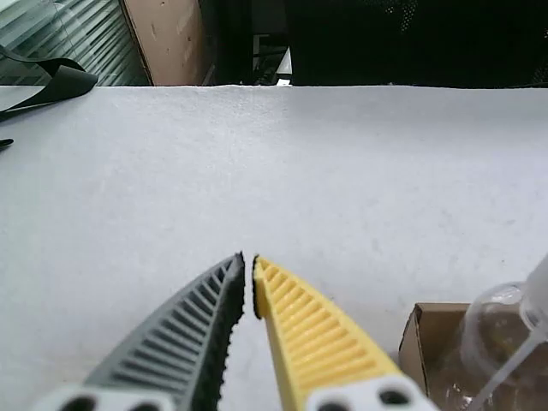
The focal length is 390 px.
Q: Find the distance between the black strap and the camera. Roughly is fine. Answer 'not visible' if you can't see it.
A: 18 inches.
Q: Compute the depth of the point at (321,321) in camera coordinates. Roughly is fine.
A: 4 inches.
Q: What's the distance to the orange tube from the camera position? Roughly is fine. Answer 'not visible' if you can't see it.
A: not visible
